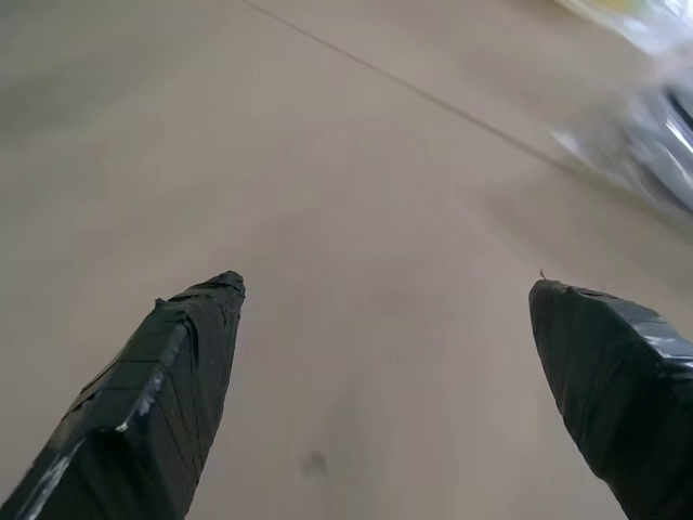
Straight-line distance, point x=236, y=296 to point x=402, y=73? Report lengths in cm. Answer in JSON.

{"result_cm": 23.0}

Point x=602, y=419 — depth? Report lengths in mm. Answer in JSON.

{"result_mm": 72}

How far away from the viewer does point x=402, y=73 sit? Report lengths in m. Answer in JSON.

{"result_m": 0.276}

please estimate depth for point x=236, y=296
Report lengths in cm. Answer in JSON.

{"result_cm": 9.7}

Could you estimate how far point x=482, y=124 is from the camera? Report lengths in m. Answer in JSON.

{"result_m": 0.248}

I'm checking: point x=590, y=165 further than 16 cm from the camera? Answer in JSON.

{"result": true}

